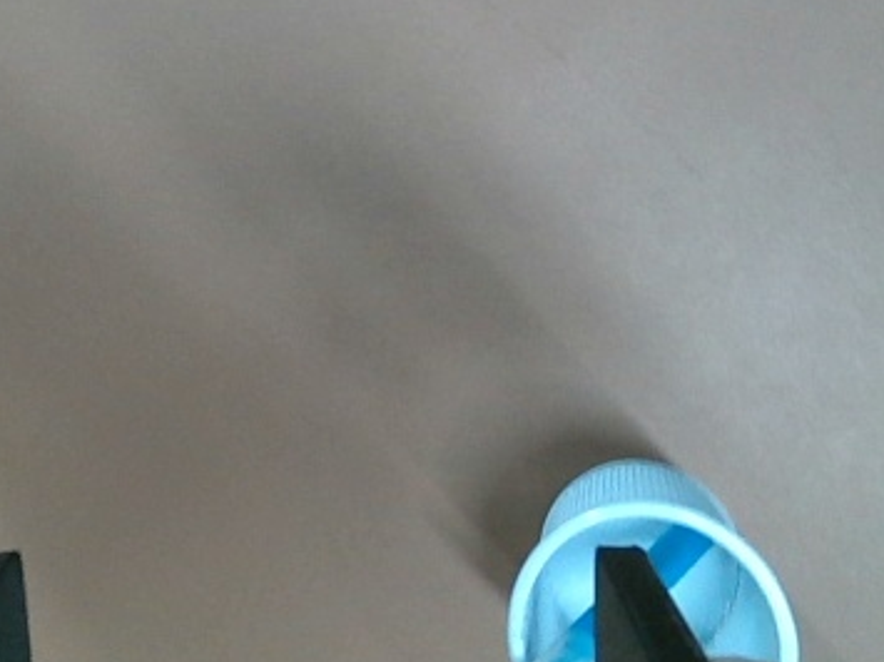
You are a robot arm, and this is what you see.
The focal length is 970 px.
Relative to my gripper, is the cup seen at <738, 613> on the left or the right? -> Confirmed: right.
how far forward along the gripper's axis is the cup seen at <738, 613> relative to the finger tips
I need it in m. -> Approx. 0.192 m.
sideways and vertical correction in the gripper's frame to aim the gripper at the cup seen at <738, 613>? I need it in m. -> Go 0.153 m to the right and 0.118 m down.
